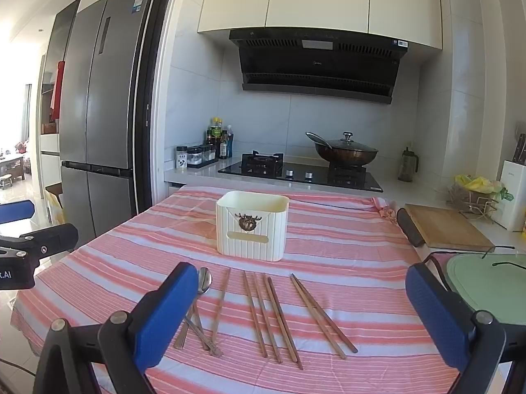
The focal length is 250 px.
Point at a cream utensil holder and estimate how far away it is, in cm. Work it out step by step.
Position in the image: (251, 220)
Endpoints: (216, 222), (286, 229)
Apparent size = √((286 − 216)² + (229 − 222)²) = 70 px
Physical size ≈ 16.0 cm
Distance from the camera = focal length × physical size ÷ apparent size = 250 × 16.0 ÷ 70 = 57.1 cm
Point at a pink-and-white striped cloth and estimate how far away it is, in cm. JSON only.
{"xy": [349, 253], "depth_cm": 63.3}
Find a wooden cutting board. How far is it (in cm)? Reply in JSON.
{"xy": [443, 228], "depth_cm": 64.8}
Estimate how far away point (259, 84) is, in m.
1.39
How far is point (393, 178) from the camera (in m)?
1.43
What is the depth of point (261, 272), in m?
0.52
